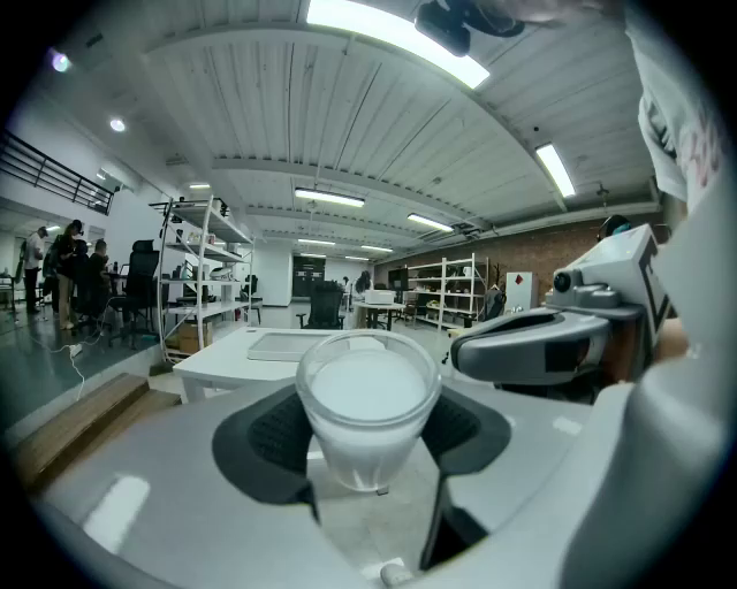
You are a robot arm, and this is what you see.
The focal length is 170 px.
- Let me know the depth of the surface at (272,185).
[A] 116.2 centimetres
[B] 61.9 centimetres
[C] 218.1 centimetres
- C
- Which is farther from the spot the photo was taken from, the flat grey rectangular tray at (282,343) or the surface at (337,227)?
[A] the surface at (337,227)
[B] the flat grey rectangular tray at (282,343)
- A
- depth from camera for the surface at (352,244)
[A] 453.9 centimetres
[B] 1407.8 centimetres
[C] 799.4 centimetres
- A
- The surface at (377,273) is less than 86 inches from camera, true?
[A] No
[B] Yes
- A
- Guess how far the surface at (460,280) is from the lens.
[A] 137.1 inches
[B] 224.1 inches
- A
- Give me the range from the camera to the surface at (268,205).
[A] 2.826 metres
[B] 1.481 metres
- A
